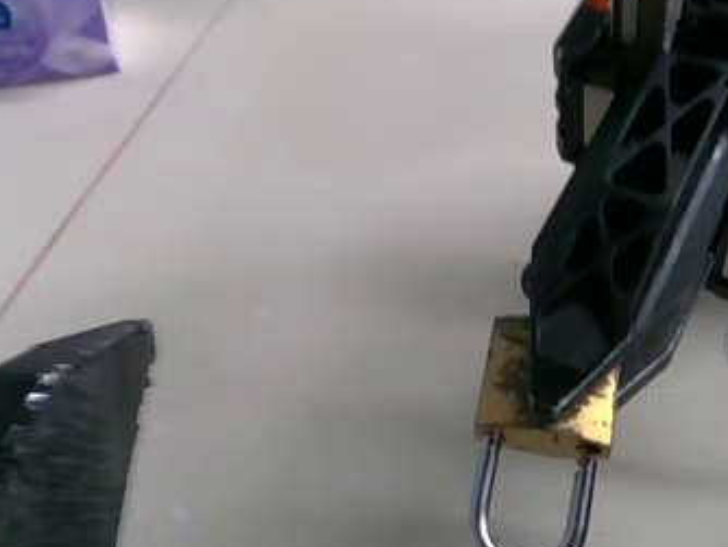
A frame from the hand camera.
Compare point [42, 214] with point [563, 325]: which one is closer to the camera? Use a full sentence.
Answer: In this photo, of point [42, 214] and point [563, 325], the one closer to the camera is point [563, 325].
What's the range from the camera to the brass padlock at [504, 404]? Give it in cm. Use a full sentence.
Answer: The brass padlock at [504, 404] has a depth from the camera of 14.6 cm.
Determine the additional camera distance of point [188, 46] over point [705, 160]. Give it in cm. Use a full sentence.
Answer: The depth offset of point [188, 46] relative to point [705, 160] is 33.3 cm.
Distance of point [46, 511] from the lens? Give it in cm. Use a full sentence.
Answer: By my estimate, point [46, 511] is 7.0 cm from the camera.
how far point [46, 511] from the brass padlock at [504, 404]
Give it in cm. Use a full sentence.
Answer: The segment joining point [46, 511] and the brass padlock at [504, 404] has a length of 9.0 cm.
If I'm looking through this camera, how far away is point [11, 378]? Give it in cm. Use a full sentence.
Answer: Relative to the camera, point [11, 378] sits at a depth of 7.6 cm.
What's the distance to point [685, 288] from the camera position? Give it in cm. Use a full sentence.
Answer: Along the camera's viewing axis, point [685, 288] is 15.3 cm out.
